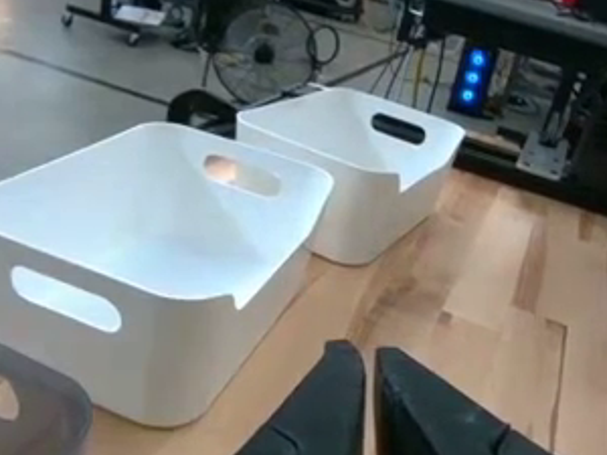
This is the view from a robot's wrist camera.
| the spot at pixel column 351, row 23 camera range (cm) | 390 |
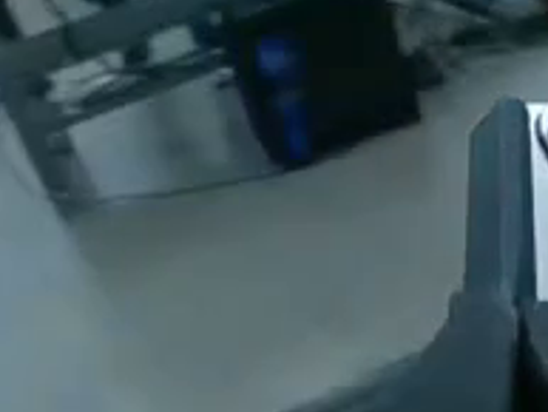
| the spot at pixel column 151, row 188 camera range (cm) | 259 |
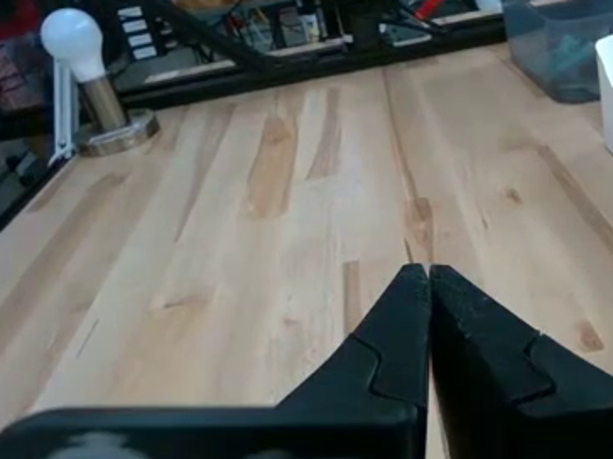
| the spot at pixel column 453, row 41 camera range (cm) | 67 |
